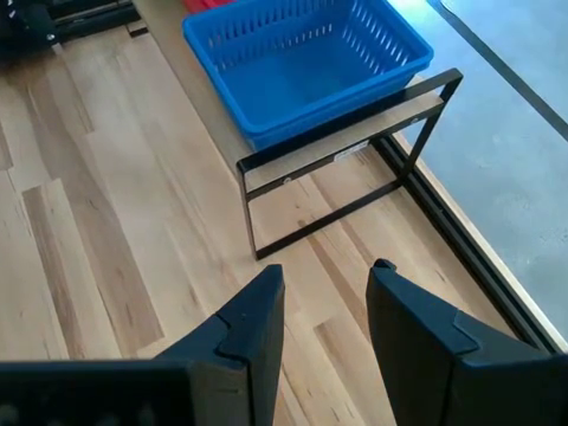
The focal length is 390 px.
Query: For a straight-on approach to the blue basket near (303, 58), what lateral and vertical repositioning does the gripper need first in mm? Format: JSON Count right and up as positive.
Result: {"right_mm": -3, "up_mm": 66}
Query: depth of the blue basket
Answer in mm. Format: JSON
Result: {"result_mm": 350}
